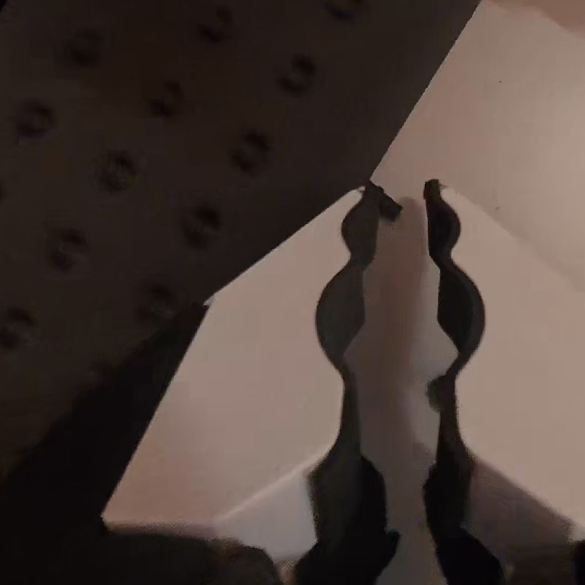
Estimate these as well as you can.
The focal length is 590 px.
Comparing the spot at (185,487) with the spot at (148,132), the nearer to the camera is the spot at (185,487).
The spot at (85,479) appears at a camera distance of 0.075 m.
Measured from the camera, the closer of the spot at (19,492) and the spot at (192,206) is the spot at (19,492).
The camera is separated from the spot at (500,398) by 0.076 m.
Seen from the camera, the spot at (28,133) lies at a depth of 0.151 m.
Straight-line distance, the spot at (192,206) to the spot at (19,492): 0.083 m.
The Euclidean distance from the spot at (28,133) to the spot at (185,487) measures 0.111 m.
